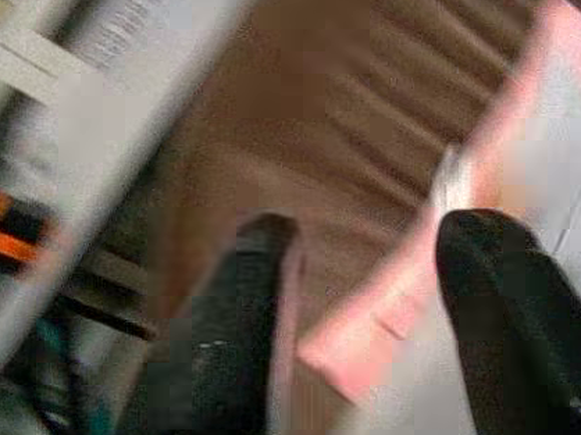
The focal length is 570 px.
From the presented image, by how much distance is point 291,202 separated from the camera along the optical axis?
21.01 inches

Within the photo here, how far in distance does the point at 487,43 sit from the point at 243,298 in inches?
20.15

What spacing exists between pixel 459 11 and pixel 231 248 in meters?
0.505

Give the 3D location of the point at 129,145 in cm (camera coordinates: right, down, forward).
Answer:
(-22.4, -10.3, 81.4)

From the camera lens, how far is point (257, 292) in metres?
0.073

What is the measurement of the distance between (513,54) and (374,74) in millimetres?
131

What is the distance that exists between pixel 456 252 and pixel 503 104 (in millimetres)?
478

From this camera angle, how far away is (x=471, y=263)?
82 mm

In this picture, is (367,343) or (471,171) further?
(471,171)

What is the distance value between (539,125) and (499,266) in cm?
43.8

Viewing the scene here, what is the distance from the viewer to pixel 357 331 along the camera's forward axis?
0.464m

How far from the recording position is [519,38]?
1.671 ft

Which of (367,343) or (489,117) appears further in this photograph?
(489,117)

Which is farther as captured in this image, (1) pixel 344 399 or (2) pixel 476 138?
(2) pixel 476 138

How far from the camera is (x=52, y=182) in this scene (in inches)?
36.18

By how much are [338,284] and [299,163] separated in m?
0.120

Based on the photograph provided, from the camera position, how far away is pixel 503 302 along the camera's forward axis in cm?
6.9

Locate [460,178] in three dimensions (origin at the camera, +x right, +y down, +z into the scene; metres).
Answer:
(0.161, -0.037, 0.530)

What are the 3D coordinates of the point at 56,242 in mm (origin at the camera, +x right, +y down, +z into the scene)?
(-335, 34, 848)

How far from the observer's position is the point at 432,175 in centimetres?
53.2

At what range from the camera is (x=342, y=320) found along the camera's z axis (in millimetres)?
487
